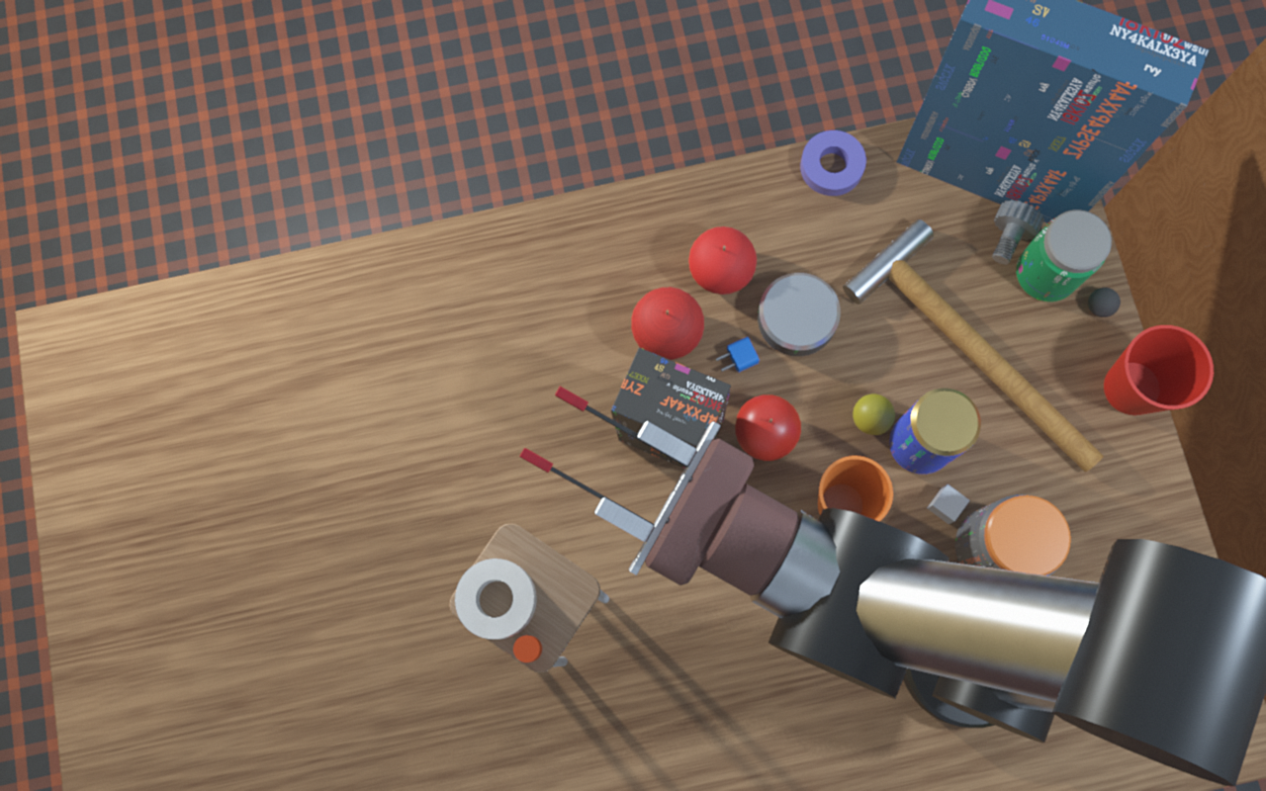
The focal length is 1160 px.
By my estimate, the ball located at (873, 414) is 118 cm from the camera.
From the viewpoint of this photo, the can located at (798, 314) is 122 cm away.
The box located at (1047, 102) lies at roughly 105 cm from the camera.
Point (750, 437) sits 117 cm from the camera.
